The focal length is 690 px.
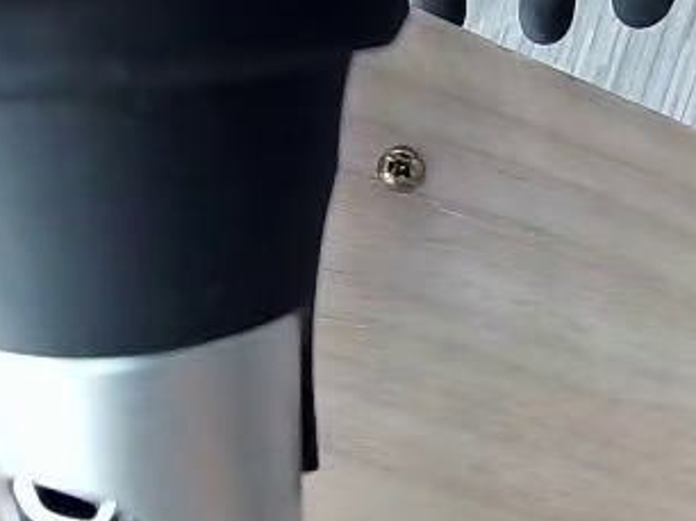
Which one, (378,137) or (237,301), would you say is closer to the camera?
(237,301)

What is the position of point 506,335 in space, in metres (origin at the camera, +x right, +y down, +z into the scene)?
(0.036, 0.017, 0.152)

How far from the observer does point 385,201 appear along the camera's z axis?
0.14m

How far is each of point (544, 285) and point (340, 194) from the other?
51 millimetres

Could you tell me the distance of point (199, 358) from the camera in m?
0.06

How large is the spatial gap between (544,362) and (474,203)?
0.04m

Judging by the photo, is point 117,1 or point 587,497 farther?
point 587,497

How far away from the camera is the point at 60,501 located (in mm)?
67

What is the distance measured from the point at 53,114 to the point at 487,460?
0.12m

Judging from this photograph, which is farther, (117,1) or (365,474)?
(365,474)

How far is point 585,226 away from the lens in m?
0.15

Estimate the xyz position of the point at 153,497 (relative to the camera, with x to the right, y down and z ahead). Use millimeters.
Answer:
(-17, 21, 65)

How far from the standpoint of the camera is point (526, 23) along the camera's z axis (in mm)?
155

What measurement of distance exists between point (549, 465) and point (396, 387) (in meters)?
0.04

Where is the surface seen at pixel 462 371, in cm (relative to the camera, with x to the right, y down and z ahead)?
(2.5, 2.4, 15.1)

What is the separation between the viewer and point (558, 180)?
0.15 m

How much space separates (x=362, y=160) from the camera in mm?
143

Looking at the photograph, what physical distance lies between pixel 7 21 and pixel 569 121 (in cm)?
12.4

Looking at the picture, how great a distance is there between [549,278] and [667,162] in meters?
0.04

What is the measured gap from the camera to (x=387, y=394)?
14.8cm

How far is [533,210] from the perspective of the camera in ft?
0.49
